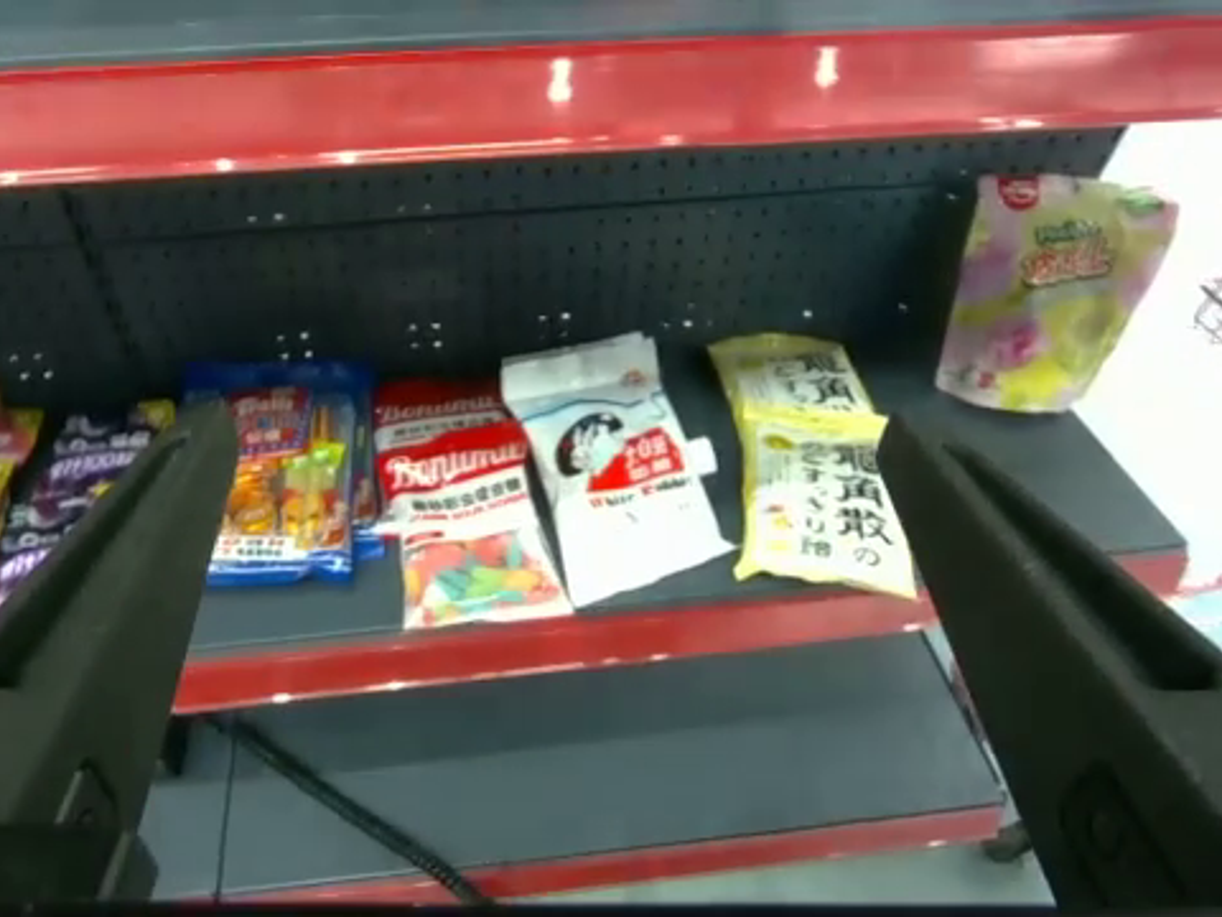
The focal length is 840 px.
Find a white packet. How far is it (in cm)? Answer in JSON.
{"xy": [640, 533], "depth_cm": 65.0}
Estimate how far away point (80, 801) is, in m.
0.077
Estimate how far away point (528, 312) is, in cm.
77.7
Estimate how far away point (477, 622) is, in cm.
61.9
